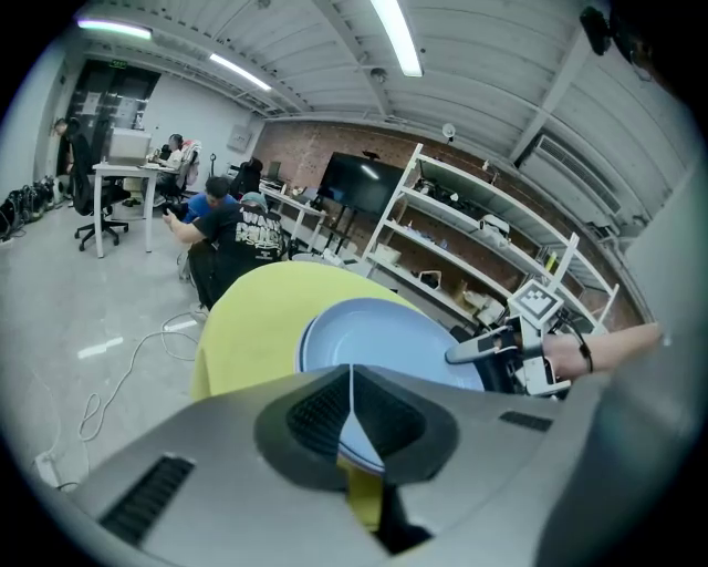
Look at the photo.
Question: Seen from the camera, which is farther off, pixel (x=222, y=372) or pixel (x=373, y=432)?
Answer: pixel (x=222, y=372)

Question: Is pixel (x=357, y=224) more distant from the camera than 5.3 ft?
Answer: yes

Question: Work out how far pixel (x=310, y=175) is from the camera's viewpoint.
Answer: about 9.4 ft

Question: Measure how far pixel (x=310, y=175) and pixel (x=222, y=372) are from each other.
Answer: about 11.7 ft

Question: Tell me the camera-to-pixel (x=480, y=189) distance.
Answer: about 4.5 ft

